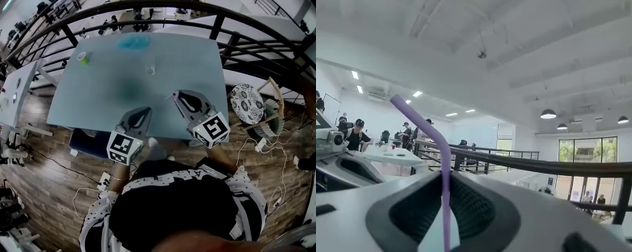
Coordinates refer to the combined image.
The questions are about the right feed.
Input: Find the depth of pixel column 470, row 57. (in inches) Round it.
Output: The camera is 144 inches from pixel column 470, row 57.
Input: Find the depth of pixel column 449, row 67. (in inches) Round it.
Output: The camera is 127 inches from pixel column 449, row 67.
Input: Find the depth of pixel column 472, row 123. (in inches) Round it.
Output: The camera is 239 inches from pixel column 472, row 123.
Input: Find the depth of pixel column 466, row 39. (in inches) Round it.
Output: The camera is 102 inches from pixel column 466, row 39.
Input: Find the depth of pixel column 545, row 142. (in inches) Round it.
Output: The camera is 262 inches from pixel column 545, row 142.
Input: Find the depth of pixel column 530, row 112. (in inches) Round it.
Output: The camera is 261 inches from pixel column 530, row 112.
